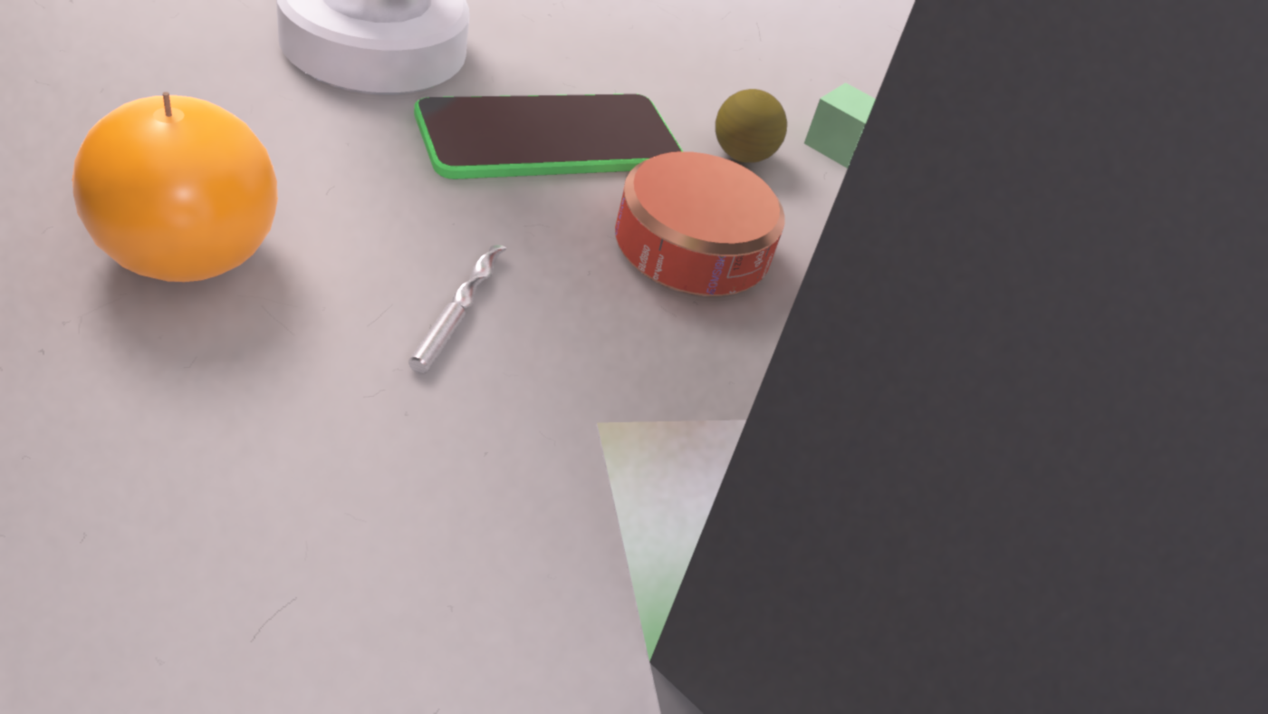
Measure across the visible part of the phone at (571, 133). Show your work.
Actual size ≈ 14.6 cm
Edge pixels: (423, 138), (670, 131)
Size in pixels = √((670 - 423)² + (138 - 131)²) = 247 px
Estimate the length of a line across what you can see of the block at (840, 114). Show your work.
Actual size ≈ 4.6 cm
Edge pixels: (824, 155), (852, 86)
Size in pixels = √((852 - 824)² + (155 - 86)²) = 74 px
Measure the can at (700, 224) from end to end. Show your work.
Actual size ≈ 8.1 cm
Edge pixels: (621, 198), (775, 249)
Size in pixels = √((775 - 621)² + (249 - 198)²) = 162 px
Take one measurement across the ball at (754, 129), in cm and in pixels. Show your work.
Actual size ≈ 4.1 cm
Edge pixels: (725, 100), (776, 150)
Size in pixels = √((776 - 725)² + (150 - 100)²) = 71 px
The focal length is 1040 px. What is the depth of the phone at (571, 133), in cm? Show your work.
Distance = focal length × actual size / size in pixels = 1040 × 14.6 / 247 = 61.5 cm
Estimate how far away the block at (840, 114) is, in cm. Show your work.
Distance = focal length × actual size / size in pixels = 1040 × 4.6 / 74 = 64.6 cm
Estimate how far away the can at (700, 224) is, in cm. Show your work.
Distance = focal length × actual size / size in pixels = 1040 × 8.1 / 162 = 52.0 cm
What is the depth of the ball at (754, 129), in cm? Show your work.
Distance = focal length × actual size / size in pixels = 1040 × 4.1 / 71 = 60.1 cm
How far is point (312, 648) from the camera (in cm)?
35.7
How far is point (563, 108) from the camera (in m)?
0.617
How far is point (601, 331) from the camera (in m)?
0.498
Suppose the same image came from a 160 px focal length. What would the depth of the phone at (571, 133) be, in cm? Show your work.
Distance = focal length × actual size / size in pixels = 160 × 14.6 / 247 = 9.5 cm
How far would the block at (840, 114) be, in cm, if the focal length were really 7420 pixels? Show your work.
Distance = focal length × actual size / size in pixels = 7420 × 4.6 / 74 = 461.2 cm
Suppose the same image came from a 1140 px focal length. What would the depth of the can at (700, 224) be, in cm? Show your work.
Distance = focal length × actual size / size in pixels = 1140 × 8.1 / 162 = 57.0 cm
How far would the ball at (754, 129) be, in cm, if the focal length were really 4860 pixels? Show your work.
Distance = focal length × actual size / size in pixels = 4860 × 4.1 / 71 = 280.6 cm
